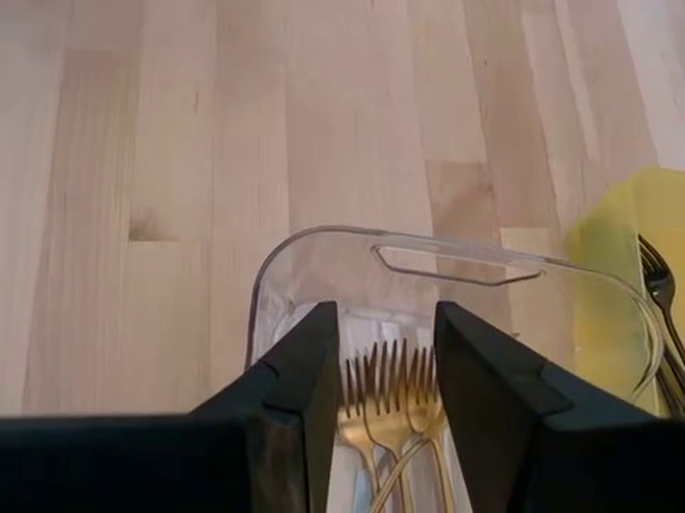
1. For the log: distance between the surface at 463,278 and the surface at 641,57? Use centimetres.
26.0 cm
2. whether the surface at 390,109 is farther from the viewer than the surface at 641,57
No
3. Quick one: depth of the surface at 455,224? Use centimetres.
30.8 cm
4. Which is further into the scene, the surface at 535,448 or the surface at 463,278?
The surface at 463,278
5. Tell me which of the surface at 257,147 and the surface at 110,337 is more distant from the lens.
The surface at 257,147
